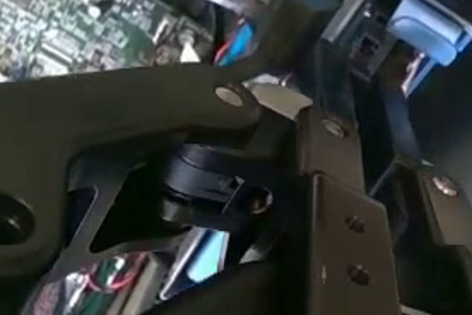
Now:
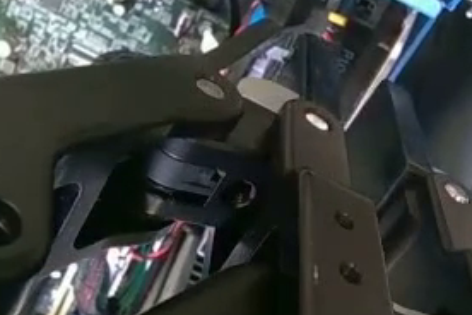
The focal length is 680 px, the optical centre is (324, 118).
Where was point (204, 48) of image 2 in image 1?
[183, 58]
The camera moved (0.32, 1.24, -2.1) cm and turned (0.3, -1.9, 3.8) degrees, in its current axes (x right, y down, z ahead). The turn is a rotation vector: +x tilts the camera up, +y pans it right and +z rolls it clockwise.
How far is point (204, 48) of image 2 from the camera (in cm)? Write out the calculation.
Match in image 1: (183, 58)
Lens distortion: small
Without the rotation = (183, 58) rotated by (-0.3, 1.9, -3.8) degrees = (203, 71)
Parallax in y = 71 − 48 = 23 px
Pixels from centre = 71 − 118 = -47 px
Depth = (focal length × move down − pixels from centre × move ahead) ÷ parallax = (680 × 1.24 − (-47) × (-2.1)) ÷ 23 = (843.2 − 98.7) ÷ 23 = 744.5 ÷ 23 = 32.4 cm
